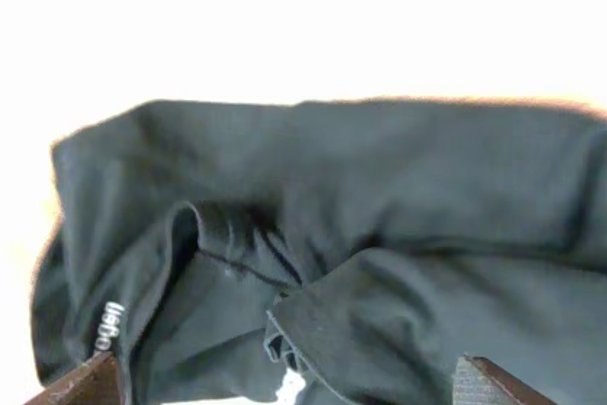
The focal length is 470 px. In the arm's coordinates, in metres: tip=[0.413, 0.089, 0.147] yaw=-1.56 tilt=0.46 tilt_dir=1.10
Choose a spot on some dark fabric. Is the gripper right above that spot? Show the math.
Dark fabric: at (379, 235)
Spot straight below the gripper: (429, 211)
Gap right in the picture ≈ -0.024 m
Gap up in the picture ≈ -0.017 m
Picture right, in the arm's axes = (cos(yaw), sin(yaw)) = (cos(-1.56), sin(-1.56)) = (0.011, -1.000)
Picture up, in the arm's axes = (-sin(yaw), cos(yaw)) = (1.000, 0.011)
Move = gap right × picture right + gap up × picture up = -0.024 × (0.011, -1.000) + (-0.017) × (1.000, 0.011) = (-0.017, 0.024) m
Goal = tip + move = (0.413, 0.089) + (-0.017, 0.024) = (0.396, 0.113) m
Length of the move = √((-0.017)² + 0.024²) = 0.029 m
Lined up (within 0.02 m)? 0.029 ≥ 0.02, so no
